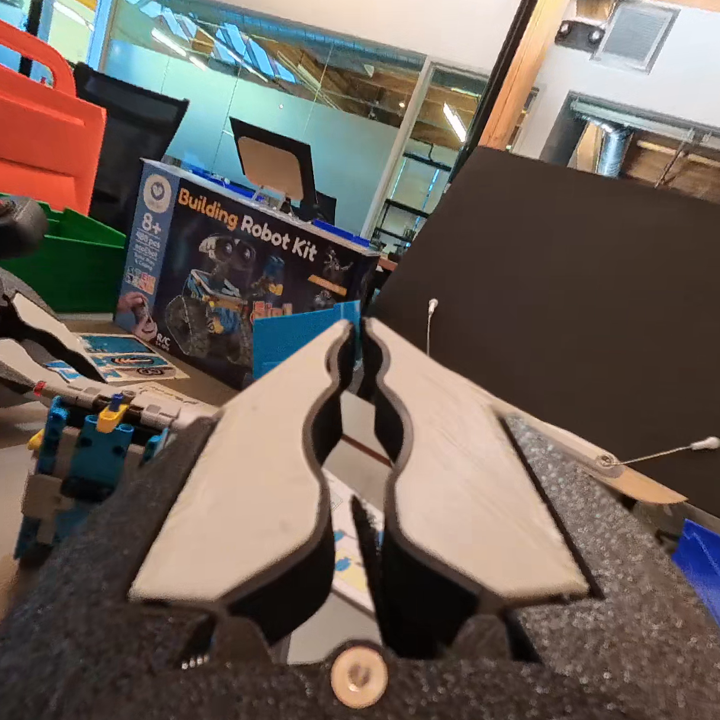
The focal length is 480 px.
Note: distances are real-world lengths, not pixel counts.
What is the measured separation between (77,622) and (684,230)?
0.585m

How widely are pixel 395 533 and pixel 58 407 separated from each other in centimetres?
23.0

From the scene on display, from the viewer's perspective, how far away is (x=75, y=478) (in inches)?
9.64

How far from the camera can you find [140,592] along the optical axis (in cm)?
6.4

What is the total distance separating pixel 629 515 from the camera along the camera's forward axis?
0.240 feet

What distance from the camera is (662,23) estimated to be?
3.241 m

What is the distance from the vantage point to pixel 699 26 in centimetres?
316.7

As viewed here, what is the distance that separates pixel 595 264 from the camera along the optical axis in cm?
50.6

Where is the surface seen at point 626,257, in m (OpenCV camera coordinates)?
(0.279, -0.107, 0.497)

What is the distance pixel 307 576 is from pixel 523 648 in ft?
0.101

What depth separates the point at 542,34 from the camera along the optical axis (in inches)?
96.74

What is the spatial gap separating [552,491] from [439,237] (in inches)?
21.64

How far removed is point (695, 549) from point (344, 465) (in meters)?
0.343

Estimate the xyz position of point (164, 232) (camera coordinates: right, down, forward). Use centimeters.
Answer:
(-24.7, -16.1, 61.2)

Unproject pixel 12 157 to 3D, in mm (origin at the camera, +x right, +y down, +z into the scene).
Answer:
(-505, -293, 709)

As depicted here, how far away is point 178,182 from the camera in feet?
1.938

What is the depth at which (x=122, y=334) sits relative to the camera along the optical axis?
2.128 feet

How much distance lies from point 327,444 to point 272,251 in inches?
19.07

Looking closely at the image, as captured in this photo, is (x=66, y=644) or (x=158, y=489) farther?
(x=158, y=489)
